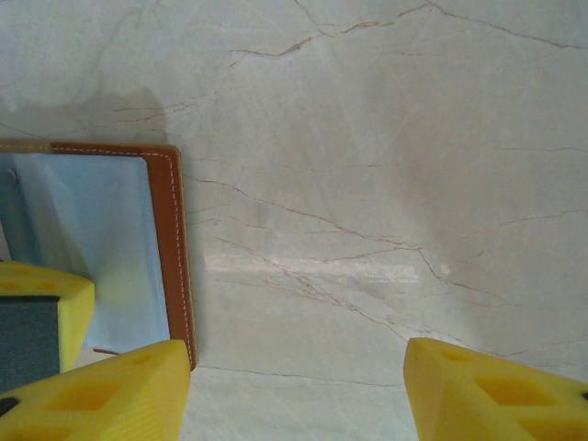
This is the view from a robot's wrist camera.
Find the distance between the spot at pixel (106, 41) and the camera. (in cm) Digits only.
13.5

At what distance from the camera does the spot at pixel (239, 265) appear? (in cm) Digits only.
15.7

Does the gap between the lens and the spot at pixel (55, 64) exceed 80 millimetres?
yes

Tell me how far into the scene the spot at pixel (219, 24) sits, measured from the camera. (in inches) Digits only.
5.0

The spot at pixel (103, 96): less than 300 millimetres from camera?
yes

